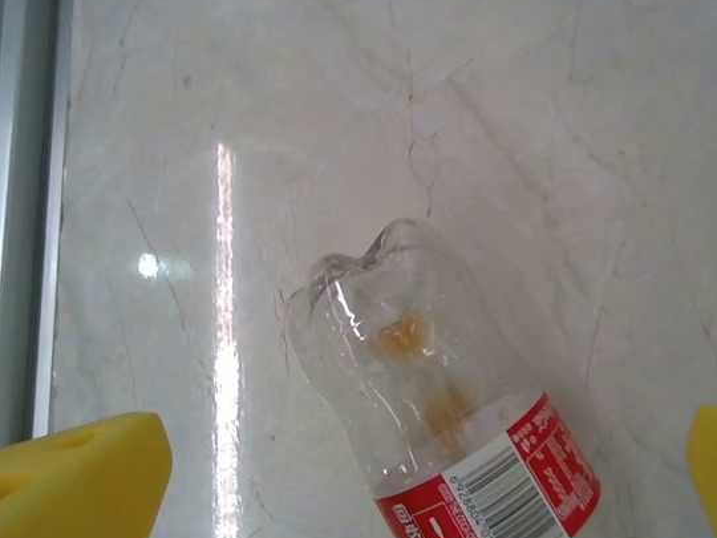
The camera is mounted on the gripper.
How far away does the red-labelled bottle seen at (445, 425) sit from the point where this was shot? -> That's 143 mm.
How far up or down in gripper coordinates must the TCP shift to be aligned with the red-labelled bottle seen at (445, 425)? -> Shift 36 mm down.
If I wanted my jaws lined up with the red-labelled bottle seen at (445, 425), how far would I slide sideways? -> Just about 6 mm to the right.
